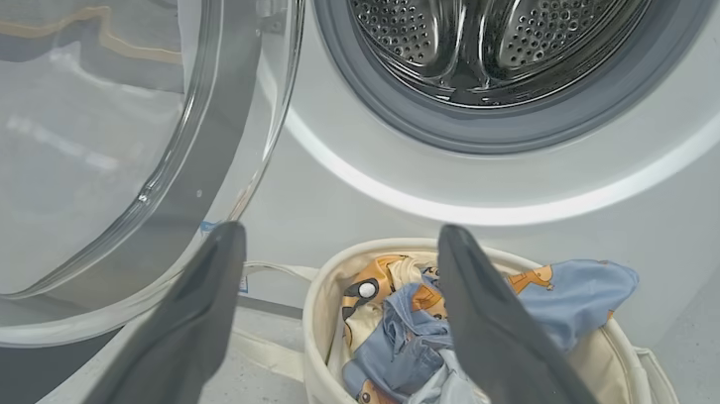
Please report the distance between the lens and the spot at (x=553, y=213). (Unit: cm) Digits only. 52.1
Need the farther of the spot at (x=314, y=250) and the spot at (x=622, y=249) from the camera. spot at (x=314, y=250)
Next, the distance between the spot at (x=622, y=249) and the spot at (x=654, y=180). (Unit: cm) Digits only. 9.0
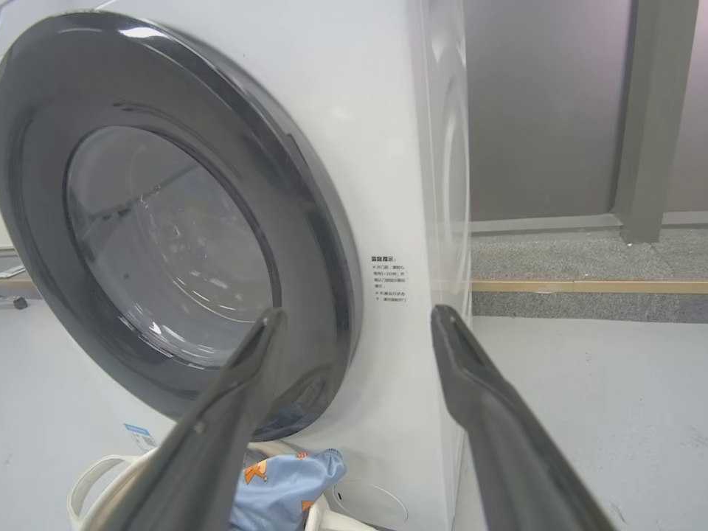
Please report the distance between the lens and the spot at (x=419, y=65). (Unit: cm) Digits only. 27.8
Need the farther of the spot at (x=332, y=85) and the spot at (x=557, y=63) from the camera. spot at (x=557, y=63)
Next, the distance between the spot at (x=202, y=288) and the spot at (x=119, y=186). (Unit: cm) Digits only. 15.9
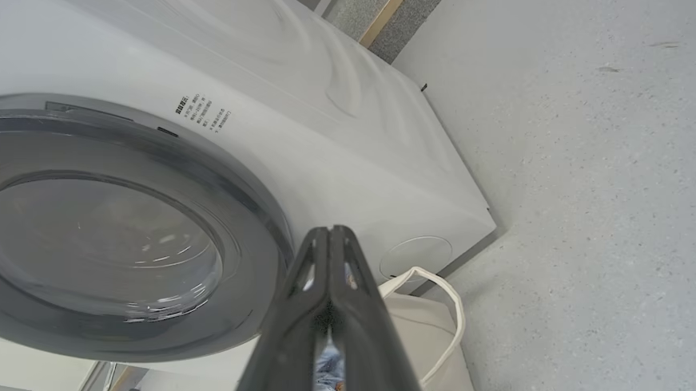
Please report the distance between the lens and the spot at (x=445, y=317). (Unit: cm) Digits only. 57.4
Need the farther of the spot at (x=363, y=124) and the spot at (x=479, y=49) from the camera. spot at (x=479, y=49)
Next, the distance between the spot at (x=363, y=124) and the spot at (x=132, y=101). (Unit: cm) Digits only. 26.8
